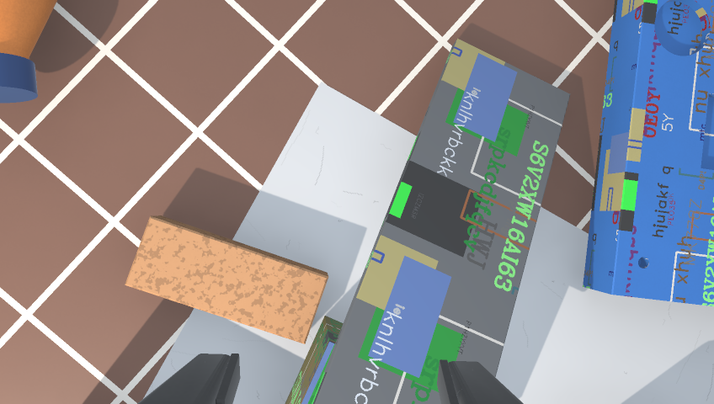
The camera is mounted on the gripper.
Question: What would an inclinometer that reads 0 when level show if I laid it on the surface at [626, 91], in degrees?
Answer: 90°

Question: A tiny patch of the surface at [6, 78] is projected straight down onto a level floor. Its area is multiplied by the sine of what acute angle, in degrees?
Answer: 45°

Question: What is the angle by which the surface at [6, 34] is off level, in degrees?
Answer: 54°

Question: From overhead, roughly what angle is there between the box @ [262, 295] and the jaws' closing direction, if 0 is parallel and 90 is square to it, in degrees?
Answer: 17°

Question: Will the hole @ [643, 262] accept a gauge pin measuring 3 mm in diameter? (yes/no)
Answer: yes

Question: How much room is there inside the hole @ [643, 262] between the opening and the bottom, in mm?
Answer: 6 mm

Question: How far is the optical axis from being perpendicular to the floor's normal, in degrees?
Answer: 85°

